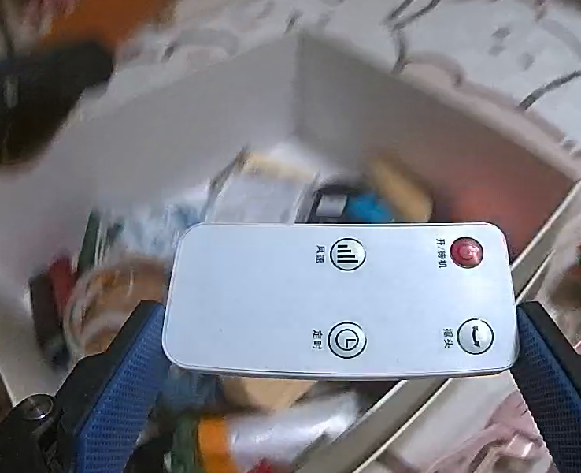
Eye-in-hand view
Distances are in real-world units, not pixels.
distance from the point at (375, 72) to the point at (272, 201) ... 4.8in
more distant: the point at (416, 333) or the point at (116, 446) ... The point at (416, 333)
distance from camera to the point at (346, 190) ... 15.0in
the point at (375, 72) distance from viewpoint ... 13.6in
